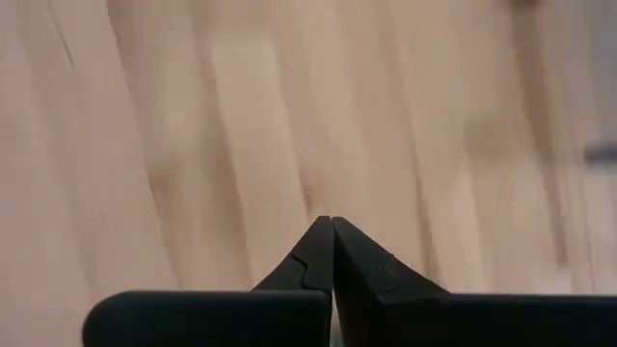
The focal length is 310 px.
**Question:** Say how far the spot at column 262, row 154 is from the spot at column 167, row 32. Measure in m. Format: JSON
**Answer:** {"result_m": 0.095}

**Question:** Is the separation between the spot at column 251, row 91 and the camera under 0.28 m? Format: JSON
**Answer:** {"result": true}

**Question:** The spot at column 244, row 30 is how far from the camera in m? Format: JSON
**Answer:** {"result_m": 0.202}

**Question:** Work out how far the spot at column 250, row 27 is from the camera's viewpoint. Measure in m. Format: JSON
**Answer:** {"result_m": 0.203}

